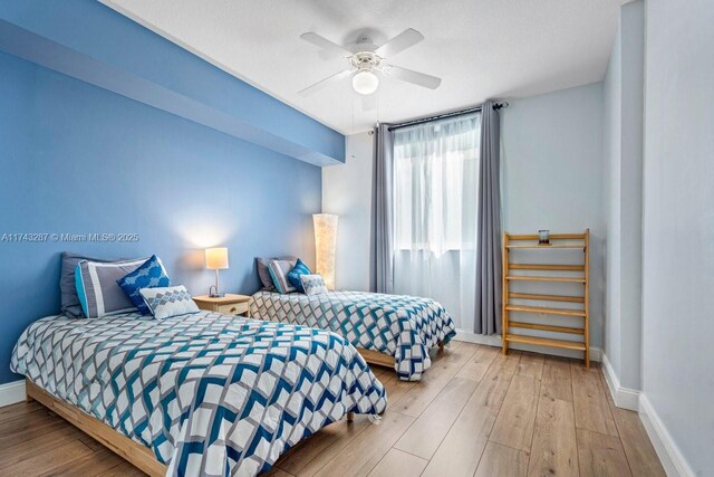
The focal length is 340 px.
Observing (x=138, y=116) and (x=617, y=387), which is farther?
(x=138, y=116)

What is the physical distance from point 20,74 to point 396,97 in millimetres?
3157

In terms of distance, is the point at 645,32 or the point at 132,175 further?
the point at 132,175

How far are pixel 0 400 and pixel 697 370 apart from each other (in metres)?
4.02

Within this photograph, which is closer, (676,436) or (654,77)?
(676,436)

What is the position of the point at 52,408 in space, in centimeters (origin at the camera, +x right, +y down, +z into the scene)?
(-202, 113, 226)

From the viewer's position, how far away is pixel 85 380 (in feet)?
6.11

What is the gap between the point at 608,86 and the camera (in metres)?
3.07

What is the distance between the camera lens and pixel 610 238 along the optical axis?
2.86 meters

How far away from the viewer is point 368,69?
2.81 m

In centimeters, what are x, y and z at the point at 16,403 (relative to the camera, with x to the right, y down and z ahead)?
(-242, 117, 241)

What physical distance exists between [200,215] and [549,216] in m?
3.72

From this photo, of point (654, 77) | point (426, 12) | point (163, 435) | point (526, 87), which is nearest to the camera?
point (163, 435)

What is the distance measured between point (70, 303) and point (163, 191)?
1229 millimetres

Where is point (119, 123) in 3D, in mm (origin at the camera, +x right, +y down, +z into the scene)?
(-2071, -1004, 2967)

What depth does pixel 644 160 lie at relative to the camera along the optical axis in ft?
7.47

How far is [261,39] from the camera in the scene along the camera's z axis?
271cm

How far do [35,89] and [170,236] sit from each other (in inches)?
57.6

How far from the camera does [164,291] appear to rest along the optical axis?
8.80ft

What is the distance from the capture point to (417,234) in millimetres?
4379

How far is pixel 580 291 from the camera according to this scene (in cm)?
344

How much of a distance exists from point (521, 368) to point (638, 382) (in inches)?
38.3

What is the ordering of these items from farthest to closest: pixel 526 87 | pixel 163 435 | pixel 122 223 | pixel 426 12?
pixel 526 87 → pixel 122 223 → pixel 426 12 → pixel 163 435
